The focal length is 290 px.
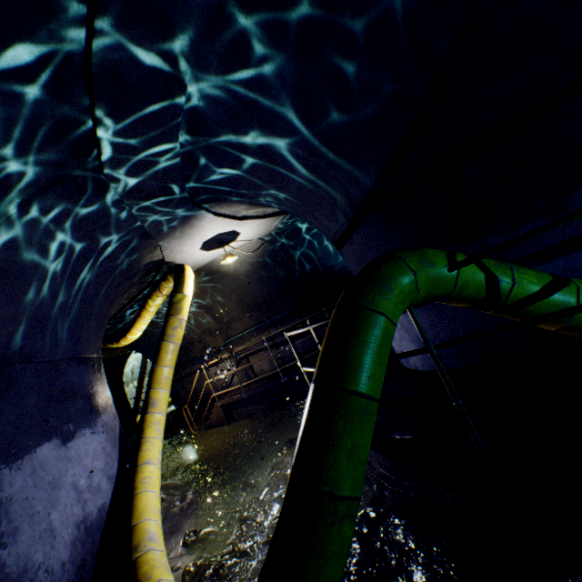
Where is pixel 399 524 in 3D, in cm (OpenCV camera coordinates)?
(97, 207, 259)

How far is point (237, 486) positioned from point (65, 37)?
19.9 feet

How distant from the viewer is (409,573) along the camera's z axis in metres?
2.21

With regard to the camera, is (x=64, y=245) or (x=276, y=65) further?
(x=64, y=245)

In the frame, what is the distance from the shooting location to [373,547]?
2426 mm

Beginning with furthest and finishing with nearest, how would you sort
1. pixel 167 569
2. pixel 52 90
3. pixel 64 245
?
pixel 64 245 → pixel 167 569 → pixel 52 90

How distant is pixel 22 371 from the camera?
129 inches

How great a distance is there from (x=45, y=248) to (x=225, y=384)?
851cm

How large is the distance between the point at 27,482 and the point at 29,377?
3.68 ft

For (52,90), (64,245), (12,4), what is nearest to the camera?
(12,4)

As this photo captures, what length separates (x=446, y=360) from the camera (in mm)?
3545

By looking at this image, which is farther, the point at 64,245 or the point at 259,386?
the point at 259,386

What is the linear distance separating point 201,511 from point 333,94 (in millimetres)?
6101

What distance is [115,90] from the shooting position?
246 centimetres

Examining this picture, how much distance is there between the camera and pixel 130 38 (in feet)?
7.06

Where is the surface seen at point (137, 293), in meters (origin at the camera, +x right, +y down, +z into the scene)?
(-4.28, 0.06, 8.13)

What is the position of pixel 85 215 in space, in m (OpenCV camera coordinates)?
(-2.63, -0.97, 3.73)

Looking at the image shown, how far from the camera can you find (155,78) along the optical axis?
251 cm

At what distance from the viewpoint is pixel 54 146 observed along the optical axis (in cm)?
269

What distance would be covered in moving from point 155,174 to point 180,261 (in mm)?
3536

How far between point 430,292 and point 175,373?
41.3 ft

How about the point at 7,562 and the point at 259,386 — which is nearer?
the point at 7,562

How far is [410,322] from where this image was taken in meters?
3.77
